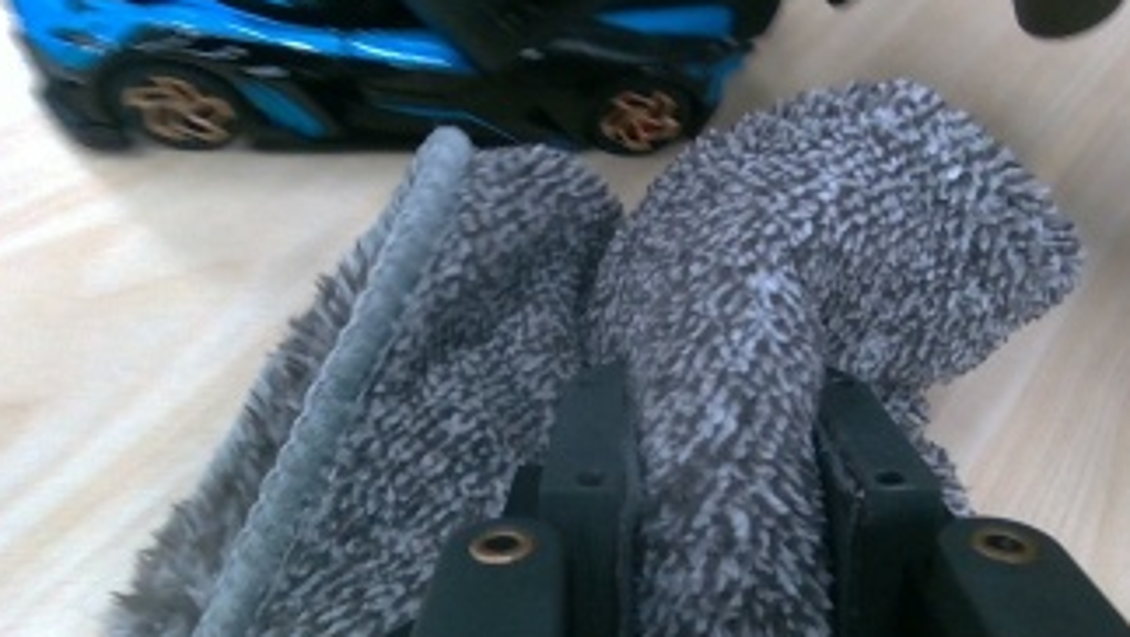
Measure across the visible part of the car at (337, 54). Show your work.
Real size ≈ 13.4 cm
Endpoints: (29, 52), (742, 58)
Size in the image = √((742 − 29)² + (58 − 52)²) = 713 px
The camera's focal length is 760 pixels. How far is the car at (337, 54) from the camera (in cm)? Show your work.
Distance = focal length × real size / size in the image = 760 × 13.4 / 713 = 14.3 cm
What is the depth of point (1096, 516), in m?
0.158
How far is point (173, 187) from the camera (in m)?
0.148
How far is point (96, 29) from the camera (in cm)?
13.4
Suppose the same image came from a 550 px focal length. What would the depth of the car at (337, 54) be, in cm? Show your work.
Distance = focal length × real size / size in the image = 550 × 13.4 / 713 = 10.3 cm
